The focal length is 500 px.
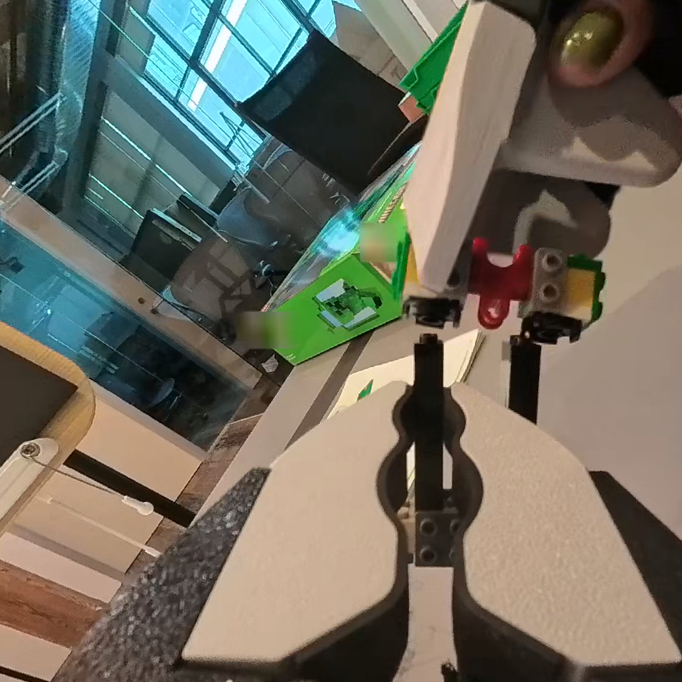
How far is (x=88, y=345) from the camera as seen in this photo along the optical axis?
3.97 metres

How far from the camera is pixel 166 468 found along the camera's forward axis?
12.284 ft

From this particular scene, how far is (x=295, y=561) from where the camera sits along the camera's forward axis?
0.245ft

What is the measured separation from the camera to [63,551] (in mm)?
3326

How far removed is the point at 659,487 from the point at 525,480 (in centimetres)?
11.4

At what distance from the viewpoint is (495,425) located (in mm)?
102

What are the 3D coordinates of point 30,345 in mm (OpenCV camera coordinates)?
(-234, 12, 449)

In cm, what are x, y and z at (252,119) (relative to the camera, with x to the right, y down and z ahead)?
(-18.8, -51.9, 140.0)

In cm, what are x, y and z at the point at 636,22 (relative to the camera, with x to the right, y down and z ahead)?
(6.4, -6.6, 10.9)

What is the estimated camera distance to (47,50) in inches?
196.60

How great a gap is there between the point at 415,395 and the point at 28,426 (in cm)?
38.7

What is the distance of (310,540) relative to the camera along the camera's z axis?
0.257 ft

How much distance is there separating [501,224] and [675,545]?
4.21 inches

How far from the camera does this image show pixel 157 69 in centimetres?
567.6

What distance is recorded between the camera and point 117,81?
568.4 cm
